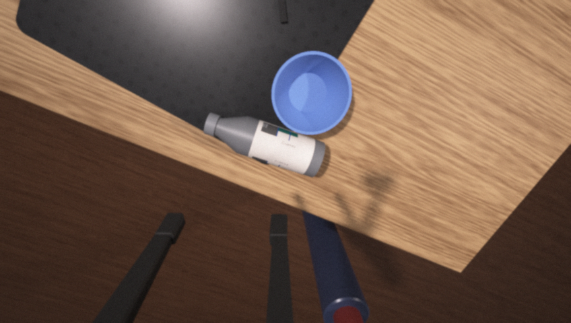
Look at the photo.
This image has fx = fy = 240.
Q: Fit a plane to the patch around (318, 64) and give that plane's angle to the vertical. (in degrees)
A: 27 deg
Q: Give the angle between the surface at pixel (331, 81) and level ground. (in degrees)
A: 61 deg
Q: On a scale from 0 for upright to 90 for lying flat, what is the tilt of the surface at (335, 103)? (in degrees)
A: 27 deg
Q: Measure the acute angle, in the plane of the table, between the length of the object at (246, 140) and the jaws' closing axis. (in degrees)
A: 19 deg
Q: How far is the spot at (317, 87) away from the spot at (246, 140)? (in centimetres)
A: 13 cm
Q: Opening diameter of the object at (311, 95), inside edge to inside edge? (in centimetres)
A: 9 cm
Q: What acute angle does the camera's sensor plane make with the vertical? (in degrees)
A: 71 deg
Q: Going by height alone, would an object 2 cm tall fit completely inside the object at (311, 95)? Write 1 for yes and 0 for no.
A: 1
